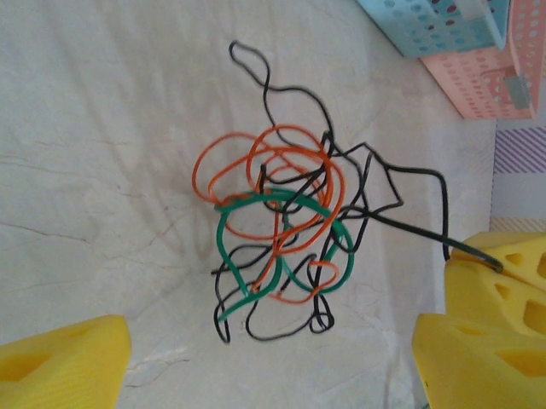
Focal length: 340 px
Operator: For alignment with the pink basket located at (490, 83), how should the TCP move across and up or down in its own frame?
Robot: It's 0.242 m right and 0.034 m up.
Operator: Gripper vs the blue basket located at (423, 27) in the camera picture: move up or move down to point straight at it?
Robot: The gripper should go up.
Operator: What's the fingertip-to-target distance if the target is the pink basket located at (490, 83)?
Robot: roughly 0.399 m
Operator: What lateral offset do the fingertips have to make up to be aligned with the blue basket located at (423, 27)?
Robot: 0.130 m right, approximately.
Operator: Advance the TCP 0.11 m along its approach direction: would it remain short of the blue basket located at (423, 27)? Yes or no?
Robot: yes
